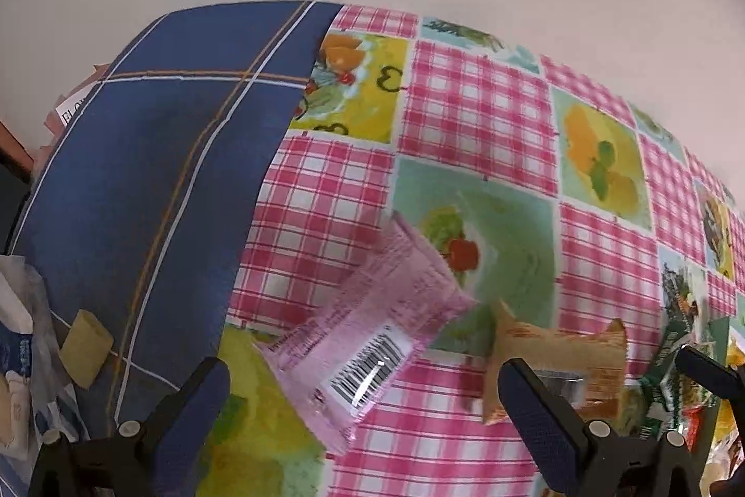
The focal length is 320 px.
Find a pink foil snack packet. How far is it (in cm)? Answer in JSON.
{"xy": [335, 363], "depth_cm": 12.9}
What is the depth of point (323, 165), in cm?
19.3
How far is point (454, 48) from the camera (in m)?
0.223
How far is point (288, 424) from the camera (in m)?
0.152
